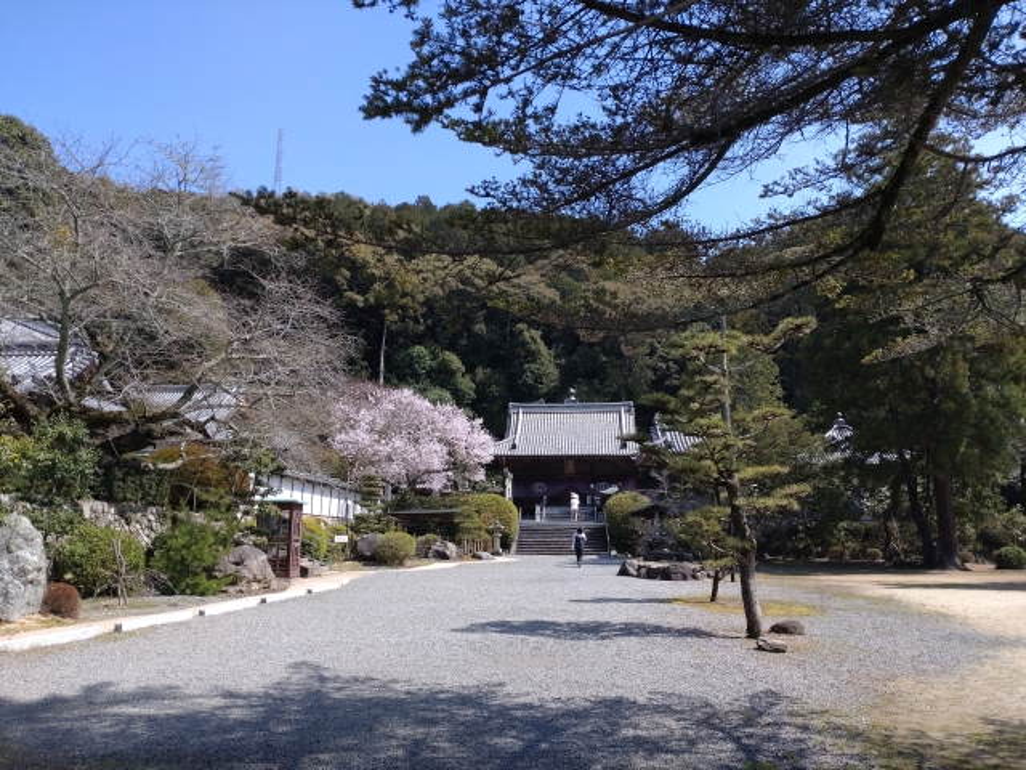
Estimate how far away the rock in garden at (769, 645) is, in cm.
812.9
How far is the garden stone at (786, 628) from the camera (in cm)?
918.0
